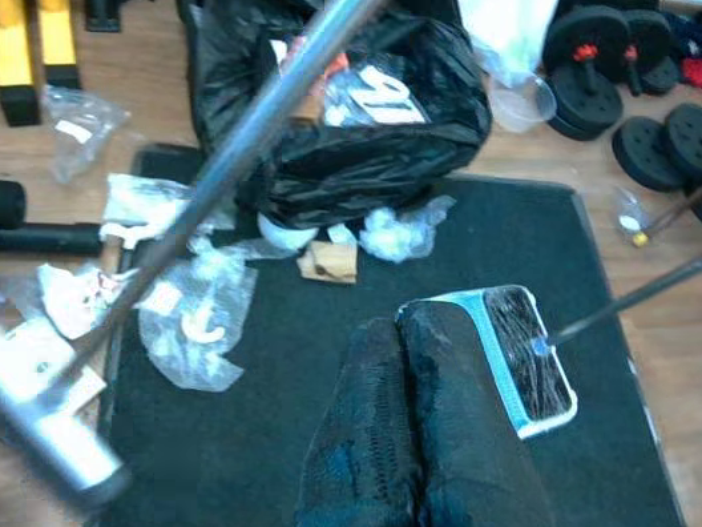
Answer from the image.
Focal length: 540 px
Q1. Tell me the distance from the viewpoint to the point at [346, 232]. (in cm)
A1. 90.7

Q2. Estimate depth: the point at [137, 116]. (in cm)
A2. 90.7

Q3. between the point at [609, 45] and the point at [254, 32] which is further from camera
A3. point at [609, 45]

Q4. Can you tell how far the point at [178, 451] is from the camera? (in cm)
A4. 71.7

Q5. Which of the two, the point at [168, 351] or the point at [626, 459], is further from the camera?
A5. point at [626, 459]

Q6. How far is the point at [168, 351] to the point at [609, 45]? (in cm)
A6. 112.9

